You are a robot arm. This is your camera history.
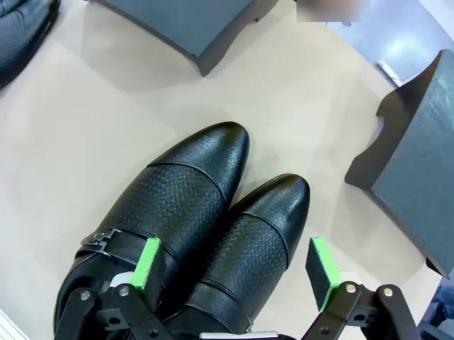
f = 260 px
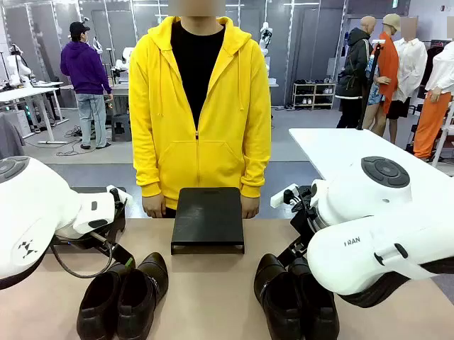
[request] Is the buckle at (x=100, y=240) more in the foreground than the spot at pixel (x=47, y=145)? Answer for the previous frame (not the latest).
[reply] Yes
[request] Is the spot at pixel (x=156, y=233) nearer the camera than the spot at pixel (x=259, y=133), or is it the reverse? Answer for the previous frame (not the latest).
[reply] The spot at pixel (x=156, y=233)
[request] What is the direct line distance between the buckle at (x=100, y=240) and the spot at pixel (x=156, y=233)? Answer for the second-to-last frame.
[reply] 0.043 m
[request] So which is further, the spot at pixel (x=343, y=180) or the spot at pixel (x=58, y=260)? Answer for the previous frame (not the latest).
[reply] The spot at pixel (x=343, y=180)
